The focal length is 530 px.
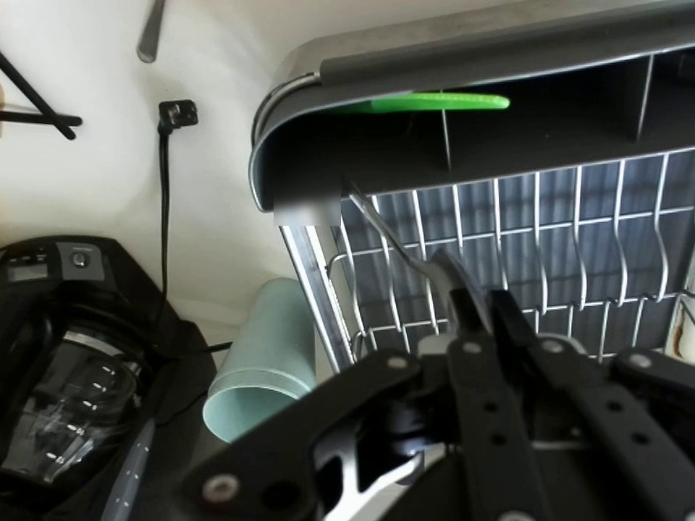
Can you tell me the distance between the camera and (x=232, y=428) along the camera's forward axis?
1.484 feet

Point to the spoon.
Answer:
[384,227]

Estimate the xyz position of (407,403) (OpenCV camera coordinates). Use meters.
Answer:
(0.013, 0.032, 0.117)

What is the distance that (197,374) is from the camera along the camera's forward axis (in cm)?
56.8

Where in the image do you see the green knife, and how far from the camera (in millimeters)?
[441,101], 245 millimeters

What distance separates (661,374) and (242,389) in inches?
15.54

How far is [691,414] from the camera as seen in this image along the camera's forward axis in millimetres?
103

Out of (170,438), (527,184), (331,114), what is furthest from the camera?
(170,438)

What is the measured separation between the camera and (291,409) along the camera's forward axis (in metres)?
0.105

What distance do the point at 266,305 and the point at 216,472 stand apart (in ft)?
1.321

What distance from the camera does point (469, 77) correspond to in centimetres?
23.3

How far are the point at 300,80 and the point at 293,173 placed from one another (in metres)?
0.050

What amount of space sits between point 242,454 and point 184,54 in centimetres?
37.0

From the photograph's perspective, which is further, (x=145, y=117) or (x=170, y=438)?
(x=170, y=438)

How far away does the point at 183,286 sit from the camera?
541 mm

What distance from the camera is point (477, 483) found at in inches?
2.93

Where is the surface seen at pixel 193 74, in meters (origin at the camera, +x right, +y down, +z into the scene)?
(-0.114, -0.138, 0.406)

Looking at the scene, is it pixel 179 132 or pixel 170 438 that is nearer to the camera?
pixel 179 132

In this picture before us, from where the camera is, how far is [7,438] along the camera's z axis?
0.421 metres
